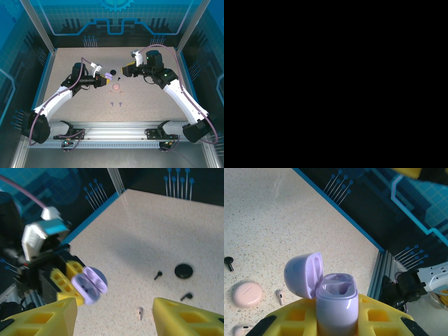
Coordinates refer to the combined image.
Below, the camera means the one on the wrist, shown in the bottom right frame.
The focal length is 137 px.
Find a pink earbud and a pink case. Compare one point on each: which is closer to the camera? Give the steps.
Pink earbud: pixel (279, 297), depth: about 29.6 cm
Pink case: pixel (247, 294), depth: about 25.5 cm
Depths: 25.5 < 29.6
Answer: pink case
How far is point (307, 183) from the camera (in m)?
0.68
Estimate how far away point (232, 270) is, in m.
0.28
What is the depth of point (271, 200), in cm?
46.1
